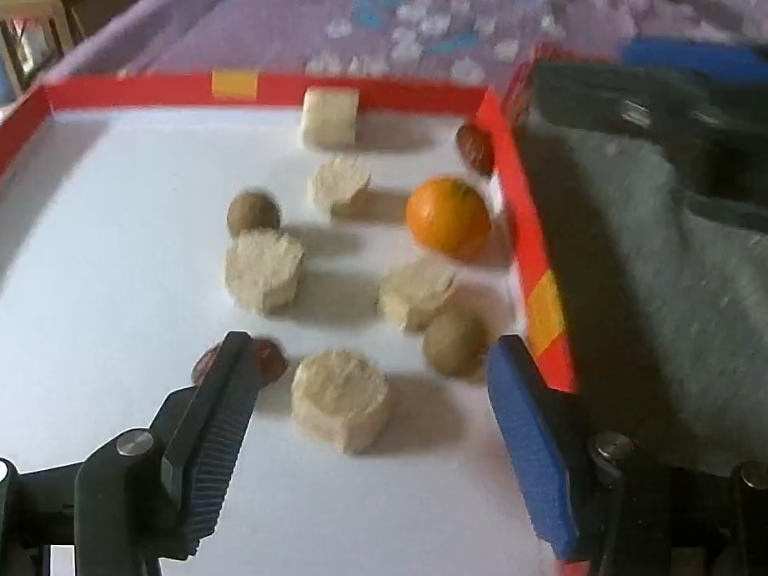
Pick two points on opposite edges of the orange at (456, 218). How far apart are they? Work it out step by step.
Physical span ≈ 3.4 cm
Edge pixels: (408, 199), (490, 232)
Span in pixels = sqrt((490 - 408)^2 + (232 - 199)^2) = 88 px
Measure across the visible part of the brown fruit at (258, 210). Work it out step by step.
Physical span ≈ 2.0 cm
Edge pixels: (227, 215), (278, 207)
Span in pixels = sqrt((278 - 227)^2 + (215 - 207)^2) = 52 px
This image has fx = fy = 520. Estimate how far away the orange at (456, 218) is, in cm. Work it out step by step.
Depth = focal length * physical span / span in pixels = 520 * 3.4 / 88 = 20.1 cm
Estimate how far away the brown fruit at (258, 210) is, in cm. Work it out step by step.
Depth = focal length * physical span / span in pixels = 520 * 2.0 / 52 = 20.0 cm
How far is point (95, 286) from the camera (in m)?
0.183
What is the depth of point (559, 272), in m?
0.206
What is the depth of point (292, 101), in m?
0.259
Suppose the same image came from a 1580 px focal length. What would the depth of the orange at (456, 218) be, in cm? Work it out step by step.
Depth = focal length * physical span / span in pixels = 1580 * 3.4 / 88 = 61.0 cm
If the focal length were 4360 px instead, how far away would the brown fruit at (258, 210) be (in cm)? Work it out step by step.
Depth = focal length * physical span / span in pixels = 4360 * 2.0 / 52 = 167.7 cm
